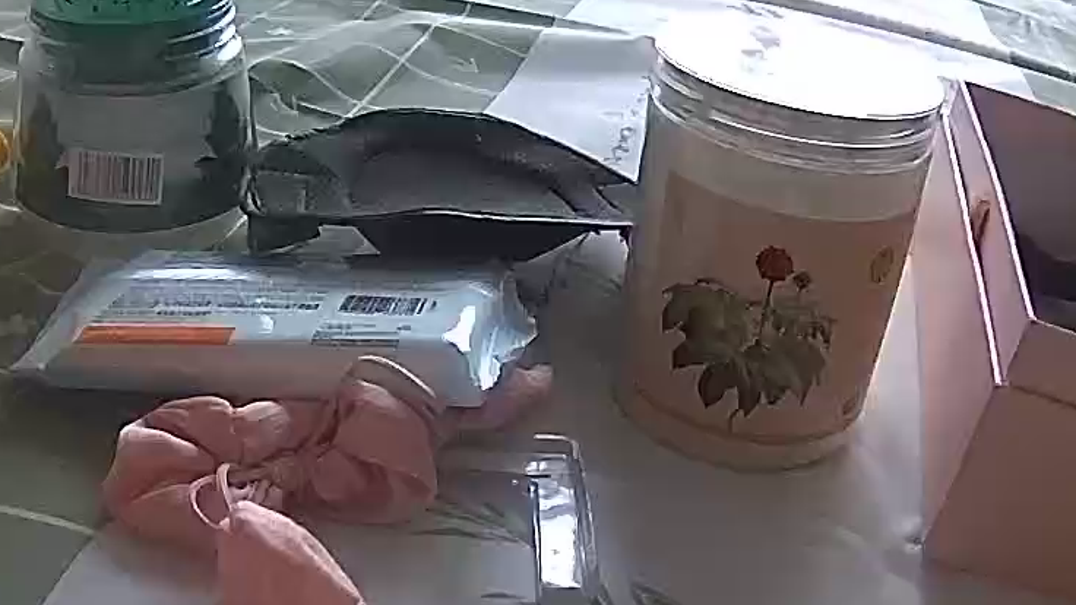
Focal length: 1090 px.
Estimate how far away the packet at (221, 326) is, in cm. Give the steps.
True span ~ 12.1 cm
Edge pixels: (51, 319), (533, 341)
Apparent span = sqrt((533 - 51)**2 + (341 - 319)**2) = 483 px
Distance from the camera = focal length * true span / apparent span = 1090 * 12.1 / 483 = 27.3 cm
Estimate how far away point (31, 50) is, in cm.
31.3
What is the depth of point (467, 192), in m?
0.333
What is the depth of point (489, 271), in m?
0.289
